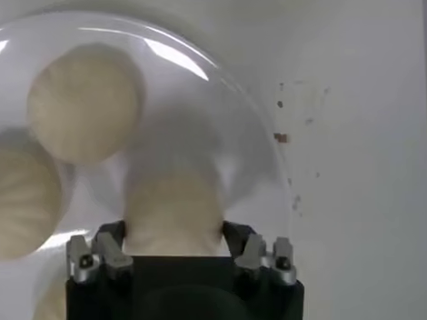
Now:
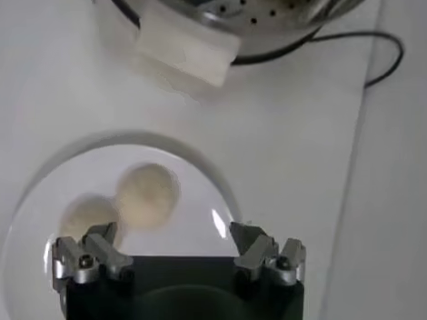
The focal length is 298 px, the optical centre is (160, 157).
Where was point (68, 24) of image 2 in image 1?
out of view
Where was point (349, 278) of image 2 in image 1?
out of view
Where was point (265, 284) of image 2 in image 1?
on the gripper
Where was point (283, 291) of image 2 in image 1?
on the gripper
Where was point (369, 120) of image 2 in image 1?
out of view
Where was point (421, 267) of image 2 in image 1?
out of view
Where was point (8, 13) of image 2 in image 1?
out of view
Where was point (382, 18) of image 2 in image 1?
out of view
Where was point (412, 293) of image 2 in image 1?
out of view
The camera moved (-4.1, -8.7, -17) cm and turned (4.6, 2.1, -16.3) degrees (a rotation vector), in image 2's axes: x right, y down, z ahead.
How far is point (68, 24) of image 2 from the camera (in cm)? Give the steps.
Same point in image 1: out of view, so can't triangulate
Depth by eye: about 41.3 cm
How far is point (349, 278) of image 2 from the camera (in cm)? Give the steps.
Same point in image 1: out of view, so can't triangulate
Depth by eye: about 44.9 cm
